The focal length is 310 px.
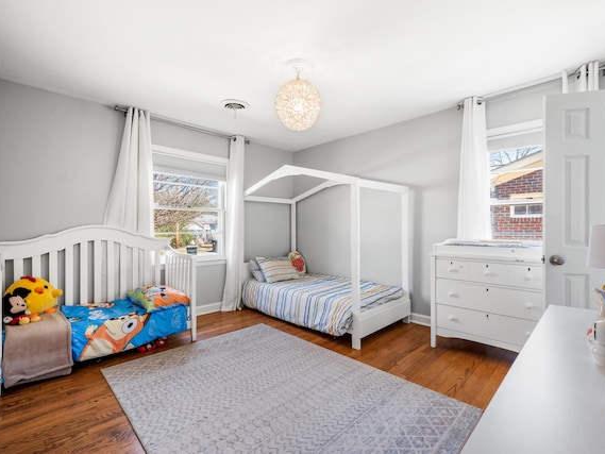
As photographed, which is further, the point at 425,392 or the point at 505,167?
the point at 505,167

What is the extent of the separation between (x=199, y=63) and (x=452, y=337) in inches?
123

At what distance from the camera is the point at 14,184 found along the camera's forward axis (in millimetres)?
2722

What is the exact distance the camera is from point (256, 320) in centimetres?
356

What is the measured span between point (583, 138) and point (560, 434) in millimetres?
2061

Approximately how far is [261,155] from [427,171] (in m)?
2.32

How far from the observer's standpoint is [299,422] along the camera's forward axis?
1724 mm

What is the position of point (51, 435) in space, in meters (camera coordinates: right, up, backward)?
(-1.32, -1.09, -1.66)

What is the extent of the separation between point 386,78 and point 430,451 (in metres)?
2.57

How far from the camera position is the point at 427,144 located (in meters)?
3.34

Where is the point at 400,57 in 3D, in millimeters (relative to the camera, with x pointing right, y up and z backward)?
(725, 1250, -2262)

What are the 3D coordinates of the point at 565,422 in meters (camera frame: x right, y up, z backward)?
(0.56, -0.42, -0.64)

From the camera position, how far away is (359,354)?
2.60 m

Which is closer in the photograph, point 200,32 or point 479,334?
point 200,32

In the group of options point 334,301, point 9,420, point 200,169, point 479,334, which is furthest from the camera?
point 200,169

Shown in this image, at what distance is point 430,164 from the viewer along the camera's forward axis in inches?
131

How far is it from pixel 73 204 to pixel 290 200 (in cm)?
260

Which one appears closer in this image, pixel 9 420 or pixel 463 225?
pixel 9 420

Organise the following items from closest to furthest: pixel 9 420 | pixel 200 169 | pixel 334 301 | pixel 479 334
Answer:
pixel 9 420
pixel 479 334
pixel 334 301
pixel 200 169

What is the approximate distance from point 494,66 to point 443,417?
2.51 meters

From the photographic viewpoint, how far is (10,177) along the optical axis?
270cm

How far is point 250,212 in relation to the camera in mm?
4309

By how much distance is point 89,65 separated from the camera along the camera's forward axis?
244 cm
